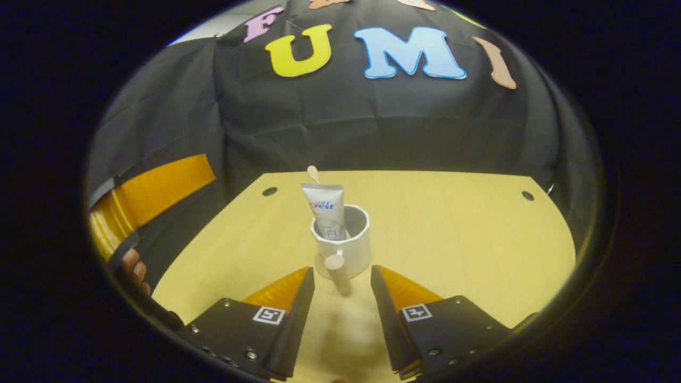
[request] The spot at pixel (441, 194) — depth in cm?
[reply] Its depth is about 38.4 centimeters.
[request] Compared with the spot at pixel (476, 130), is the spot at pixel (393, 258) farther from the camera?
[reply] no
[request] Could you estimate how far the spot at pixel (267, 208) is from the camera in cm?
[reply] Depth: 43.4 centimeters.
[request] The spot at pixel (446, 246) — depth in cm?
[reply] Roughly 25.4 centimeters from the viewpoint.
[request] The spot at pixel (378, 190) is less than 90 centimeters from camera, true?
[reply] yes
